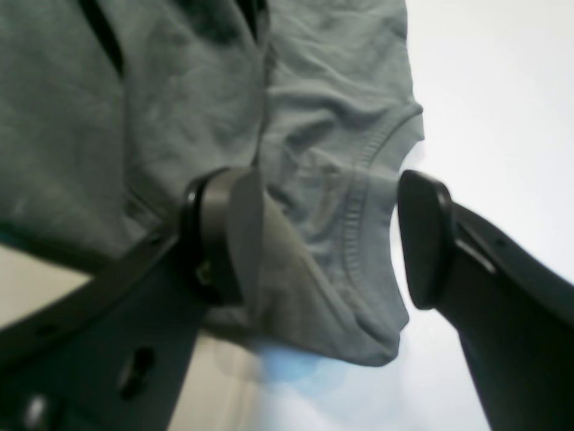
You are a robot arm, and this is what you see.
Q1. How much further from the camera does the point at [552, 53] appear to be than the point at [178, 79]?
A1. 8 inches

Q2. How much further from the camera does the point at [179, 151] appear to be than the point at [149, 410]?
A2. 3 inches

Q3. How much further from the camera does the point at [571, 266] appear to be than the point at [67, 73]?
A3. 4 inches

Q4. Where along the depth axis is the point at [565, 178], counting from the camera?
A4. 11 inches

Q5. What is the distance between the point at [149, 410] and the point at [178, 79], measured point to point?
A5. 5 inches

